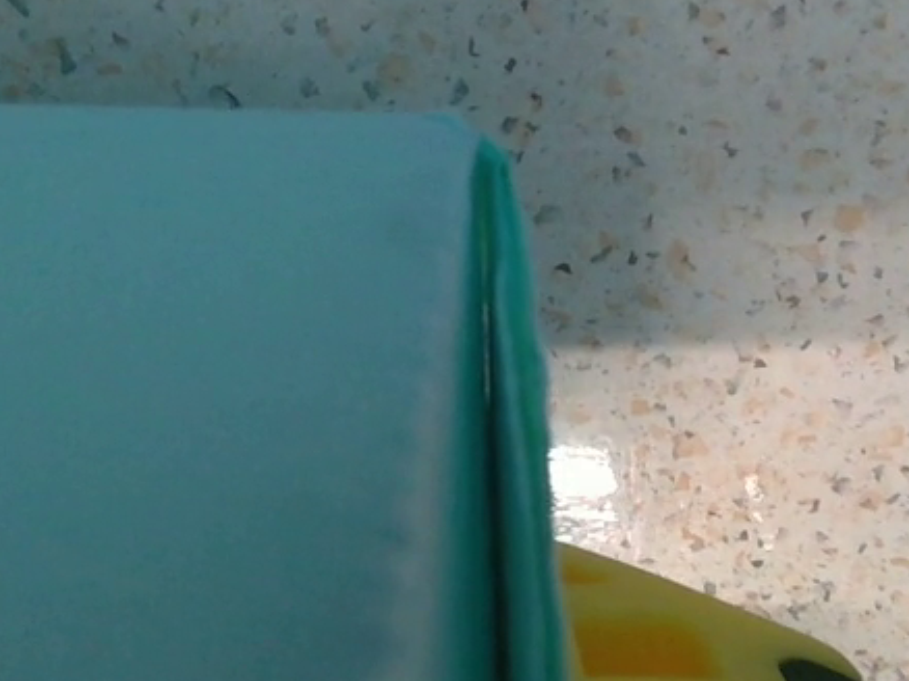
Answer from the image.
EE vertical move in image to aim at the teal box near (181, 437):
up
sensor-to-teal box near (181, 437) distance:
68 mm
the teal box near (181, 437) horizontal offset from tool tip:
left 27 mm
